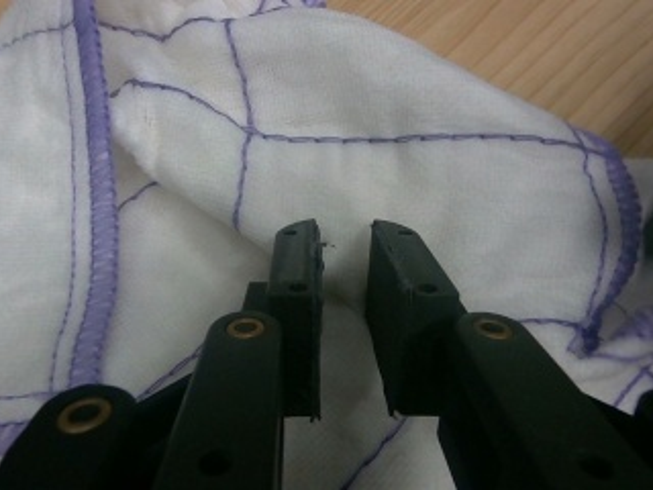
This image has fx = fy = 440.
Quick sanity check: the spot at pixel (396,348) more than 4.7 cm out from the camera? True or false?
True
How far is the spot at pixel (411,329) from me, looking through this camera? Reply in plain English.
Measured from the camera, the spot at pixel (411,329) is 7.4 cm away.
Compute the depth of the spot at pixel (454,76) in camera coordinates. Reply in plain English.
The spot at pixel (454,76) is at a depth of 11.4 cm.
What's the depth to the spot at pixel (241,201)? Reply in plain English.
The spot at pixel (241,201) has a depth from the camera of 10.3 cm.
Can you tell how far the spot at pixel (600,246) is from the camera? Reply in plain English.
Looking through the camera, the spot at pixel (600,246) is about 10.8 cm away.
Length of the straight line joining the spot at pixel (396,348) and the spot at pixel (533,301)? Reply in plain English.
In the real scene, the spot at pixel (396,348) and the spot at pixel (533,301) are separated by 4.5 cm, point to point.
What is the distance between the camera and the spot at pixel (533,301)? Reply in plain English.
The image puts the spot at pixel (533,301) at a depth of 10.5 cm.
Distance between the spot at pixel (454,76) and the spot at pixel (241,201) please
Reply in plain English.
The actual distance between the spot at pixel (454,76) and the spot at pixel (241,201) is close to 6.2 cm.
